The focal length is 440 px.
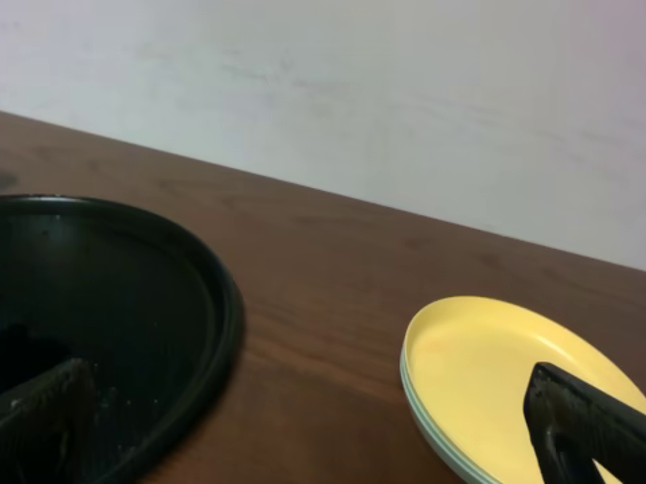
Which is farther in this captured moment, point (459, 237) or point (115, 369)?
point (459, 237)

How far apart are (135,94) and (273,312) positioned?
1.553 ft

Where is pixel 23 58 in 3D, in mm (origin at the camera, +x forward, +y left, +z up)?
(673, 480, 295)

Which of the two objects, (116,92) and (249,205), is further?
(116,92)

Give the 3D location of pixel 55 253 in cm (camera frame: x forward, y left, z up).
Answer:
(38.3, 24.2, -1.0)

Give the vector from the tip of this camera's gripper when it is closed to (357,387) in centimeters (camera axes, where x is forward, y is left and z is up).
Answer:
(21.8, -2.9, -7.0)

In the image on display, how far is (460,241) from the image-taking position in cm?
54.6

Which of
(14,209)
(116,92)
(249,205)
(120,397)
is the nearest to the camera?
(120,397)

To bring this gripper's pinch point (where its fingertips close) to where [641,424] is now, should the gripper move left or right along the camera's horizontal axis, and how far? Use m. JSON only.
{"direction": "right", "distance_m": 0.054}

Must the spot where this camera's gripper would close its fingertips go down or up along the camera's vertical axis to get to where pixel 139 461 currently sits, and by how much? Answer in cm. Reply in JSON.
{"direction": "down", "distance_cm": 8.4}

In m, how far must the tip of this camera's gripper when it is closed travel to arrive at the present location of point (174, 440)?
0.195

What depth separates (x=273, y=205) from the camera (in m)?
0.545

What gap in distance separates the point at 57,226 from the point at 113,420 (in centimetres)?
24.5

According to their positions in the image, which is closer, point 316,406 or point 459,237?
point 316,406

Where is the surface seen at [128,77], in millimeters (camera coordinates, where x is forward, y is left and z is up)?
(644, 294, 250)

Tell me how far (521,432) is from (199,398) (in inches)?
8.59

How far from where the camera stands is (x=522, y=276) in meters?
0.502

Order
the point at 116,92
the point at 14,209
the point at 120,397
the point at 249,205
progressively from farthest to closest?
1. the point at 116,92
2. the point at 249,205
3. the point at 14,209
4. the point at 120,397

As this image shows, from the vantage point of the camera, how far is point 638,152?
0.520 metres

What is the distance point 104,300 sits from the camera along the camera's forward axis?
13.51 inches

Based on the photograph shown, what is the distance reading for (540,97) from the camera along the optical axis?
1.710 feet

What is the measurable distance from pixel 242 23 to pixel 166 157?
8.38 inches

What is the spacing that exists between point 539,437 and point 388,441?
205mm

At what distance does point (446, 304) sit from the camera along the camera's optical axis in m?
0.372

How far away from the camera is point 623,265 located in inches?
23.17

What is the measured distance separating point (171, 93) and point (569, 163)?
1.811ft

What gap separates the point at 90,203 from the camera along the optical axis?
44.8 cm
